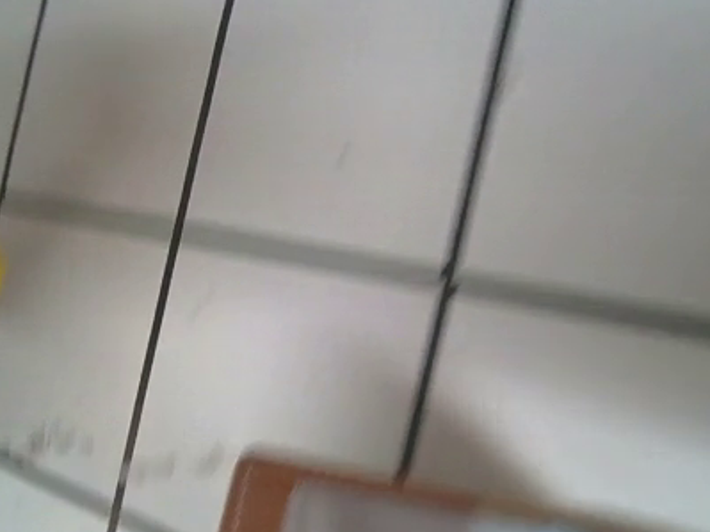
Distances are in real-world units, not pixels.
As the crow flies, pixel <98, 189> to pixel <568, 20> is 17.1 cm.
Pixel <394, 500> is at a depth of 18.8 cm.
Taking depth into account, pixel <394, 500> and pixel <86, 488> are 12.1 cm apart.
Between pixel <107, 278> and pixel <520, 123>, the one more in the foreground is pixel <520, 123>.
From where the picture was taken, pixel <524, 285> is about 18.5 cm away.
From pixel <520, 123> to pixel <107, 278> it is 15.3 cm.
Along the camera's viewing axis, pixel <568, 20> is 19.2 cm out.
The distance from the camera to pixel <98, 189> is 26.3 cm.
